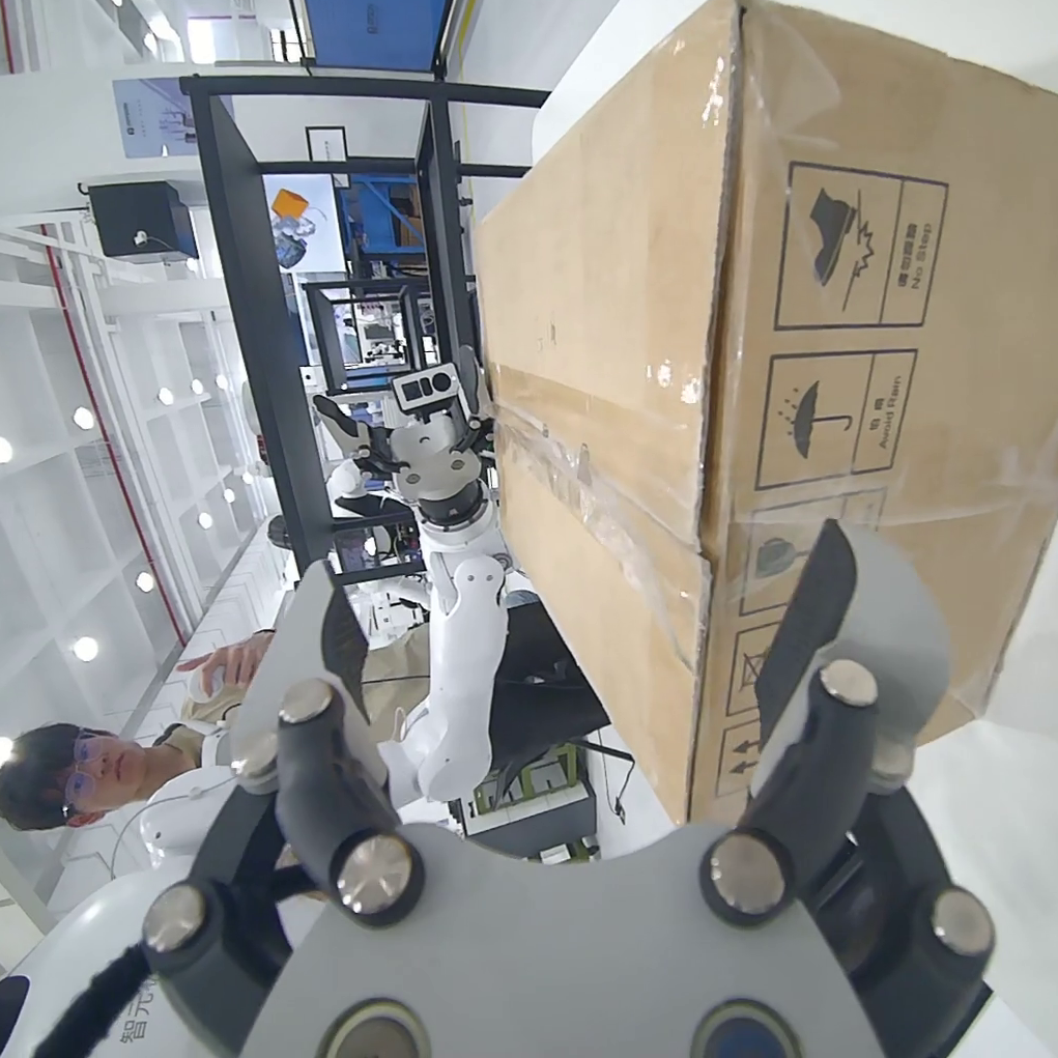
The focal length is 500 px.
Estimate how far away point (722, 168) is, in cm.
9.9
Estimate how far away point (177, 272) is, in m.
3.972
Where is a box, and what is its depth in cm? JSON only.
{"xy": [848, 292], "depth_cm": 11.6}
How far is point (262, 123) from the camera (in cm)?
294.9
